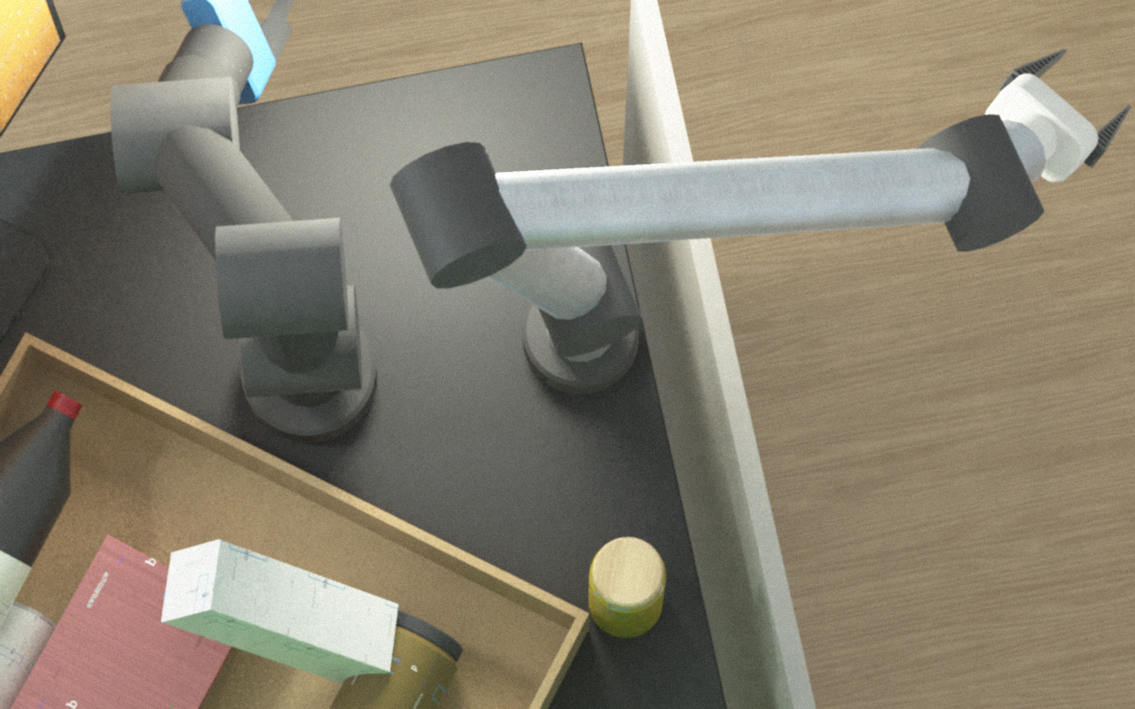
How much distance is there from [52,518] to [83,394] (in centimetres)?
18.1

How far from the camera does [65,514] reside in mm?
3469

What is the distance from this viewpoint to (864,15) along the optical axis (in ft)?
15.099

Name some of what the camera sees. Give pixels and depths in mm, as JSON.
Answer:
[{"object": "box", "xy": [278, 611], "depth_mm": 3258}]

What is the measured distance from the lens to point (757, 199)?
3086 millimetres

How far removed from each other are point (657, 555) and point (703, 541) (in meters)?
0.615

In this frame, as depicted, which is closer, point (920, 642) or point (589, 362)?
point (589, 362)

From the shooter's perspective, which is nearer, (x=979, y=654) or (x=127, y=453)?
(x=127, y=453)

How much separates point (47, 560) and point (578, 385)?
53.4 centimetres

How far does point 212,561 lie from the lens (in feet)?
10.588

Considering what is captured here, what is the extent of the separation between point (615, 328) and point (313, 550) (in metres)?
0.372

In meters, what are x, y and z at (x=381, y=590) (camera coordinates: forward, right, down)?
(3.449, -0.177, 0.225)

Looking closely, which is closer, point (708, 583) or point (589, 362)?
point (589, 362)

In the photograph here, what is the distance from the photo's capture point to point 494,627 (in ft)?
11.284

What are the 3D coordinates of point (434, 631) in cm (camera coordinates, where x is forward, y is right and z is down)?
(335.4, -12.3, 25.6)

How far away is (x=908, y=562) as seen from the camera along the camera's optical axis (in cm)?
440.6

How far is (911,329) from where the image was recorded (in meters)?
4.488

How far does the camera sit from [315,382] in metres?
3.355
